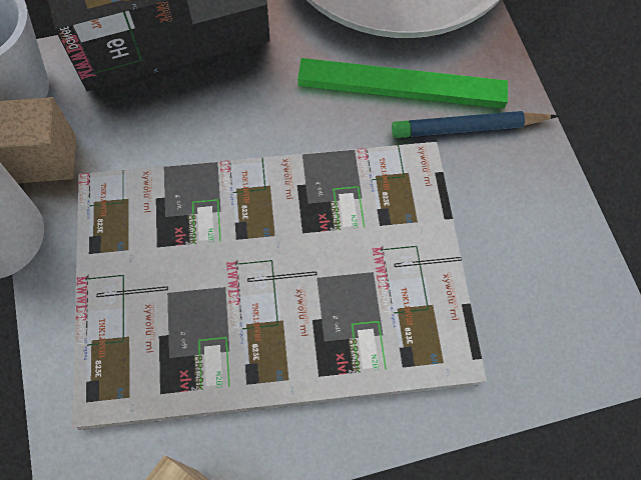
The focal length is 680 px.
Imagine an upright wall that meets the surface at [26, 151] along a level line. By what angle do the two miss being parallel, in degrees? 0
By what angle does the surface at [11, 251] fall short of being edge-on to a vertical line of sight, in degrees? 1
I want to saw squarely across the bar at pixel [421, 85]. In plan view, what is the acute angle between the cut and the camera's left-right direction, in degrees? 86
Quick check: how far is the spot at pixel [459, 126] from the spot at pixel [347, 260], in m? 0.12
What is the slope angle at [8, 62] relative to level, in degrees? 81
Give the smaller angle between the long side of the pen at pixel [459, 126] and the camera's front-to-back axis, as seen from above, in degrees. 81
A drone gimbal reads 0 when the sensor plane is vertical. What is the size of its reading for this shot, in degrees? 67
